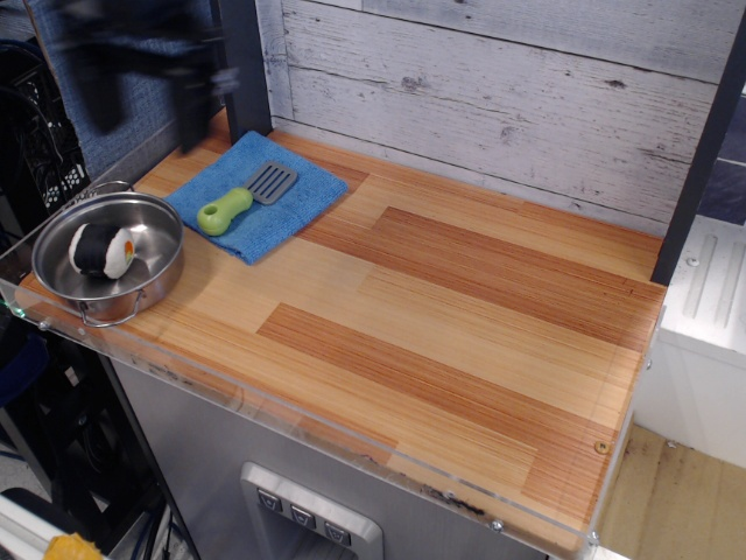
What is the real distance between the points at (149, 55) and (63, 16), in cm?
4.5
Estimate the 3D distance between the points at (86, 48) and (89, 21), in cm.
2.2
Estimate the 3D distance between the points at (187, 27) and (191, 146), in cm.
5.9
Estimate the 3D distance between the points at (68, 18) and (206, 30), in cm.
7.3
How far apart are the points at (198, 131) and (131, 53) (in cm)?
5.0
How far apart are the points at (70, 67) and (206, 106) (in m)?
0.070
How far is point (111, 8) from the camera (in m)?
0.335
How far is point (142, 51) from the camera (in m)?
0.362
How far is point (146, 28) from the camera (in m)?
0.339
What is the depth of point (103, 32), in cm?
34.2
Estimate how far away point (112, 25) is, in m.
0.340
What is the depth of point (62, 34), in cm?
36.3
